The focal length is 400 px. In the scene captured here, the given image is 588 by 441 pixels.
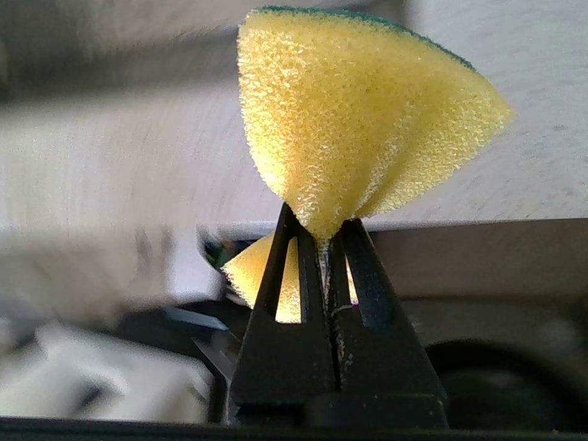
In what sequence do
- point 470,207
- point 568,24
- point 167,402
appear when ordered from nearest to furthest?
point 568,24 < point 470,207 < point 167,402

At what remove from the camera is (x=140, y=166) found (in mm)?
284

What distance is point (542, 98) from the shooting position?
0.698 feet

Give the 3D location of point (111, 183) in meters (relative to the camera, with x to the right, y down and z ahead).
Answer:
(-0.139, -0.028, 0.297)

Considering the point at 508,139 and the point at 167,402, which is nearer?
the point at 508,139

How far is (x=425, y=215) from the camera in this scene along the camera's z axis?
0.265 m

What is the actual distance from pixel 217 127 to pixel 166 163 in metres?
0.050

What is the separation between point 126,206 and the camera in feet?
1.003

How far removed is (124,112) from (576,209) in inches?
11.66

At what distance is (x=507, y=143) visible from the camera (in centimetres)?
23.1

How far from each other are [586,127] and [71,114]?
322 millimetres

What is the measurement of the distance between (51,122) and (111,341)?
334 mm

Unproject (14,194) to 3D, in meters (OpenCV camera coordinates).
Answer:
(-0.237, -0.022, 0.324)

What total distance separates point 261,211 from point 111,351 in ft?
1.107

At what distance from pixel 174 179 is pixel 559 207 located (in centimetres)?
25.3

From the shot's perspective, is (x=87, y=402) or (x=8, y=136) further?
(x=87, y=402)

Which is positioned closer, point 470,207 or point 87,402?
point 470,207

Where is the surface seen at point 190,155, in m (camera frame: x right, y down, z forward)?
(-0.072, -0.045, 0.272)

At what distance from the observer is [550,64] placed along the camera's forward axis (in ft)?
0.669

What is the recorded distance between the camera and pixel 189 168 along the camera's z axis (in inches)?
10.89

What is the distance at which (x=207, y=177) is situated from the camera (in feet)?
0.912

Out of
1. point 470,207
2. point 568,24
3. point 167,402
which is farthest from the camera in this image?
point 167,402

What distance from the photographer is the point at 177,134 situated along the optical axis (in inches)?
10.43
